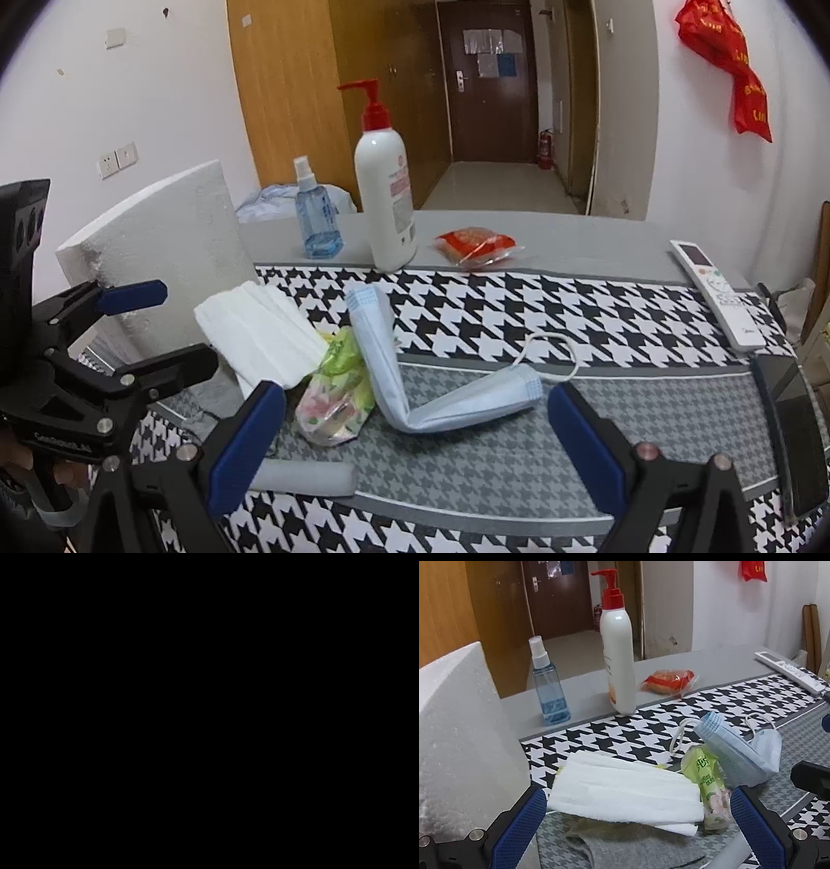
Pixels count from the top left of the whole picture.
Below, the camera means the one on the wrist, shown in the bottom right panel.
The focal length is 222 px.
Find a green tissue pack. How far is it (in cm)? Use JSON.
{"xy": [708, 788], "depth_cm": 17.5}
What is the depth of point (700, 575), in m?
1.08
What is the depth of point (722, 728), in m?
0.18
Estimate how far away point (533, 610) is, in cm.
295.1
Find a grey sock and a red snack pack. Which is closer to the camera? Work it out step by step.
Grey sock: at (636, 864), depth ≈ 14.3 cm
Red snack pack: at (669, 681), depth ≈ 34.7 cm
Depths: 14.3 < 34.7
Answer: grey sock
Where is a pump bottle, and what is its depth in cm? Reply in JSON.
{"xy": [618, 652], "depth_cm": 26.0}
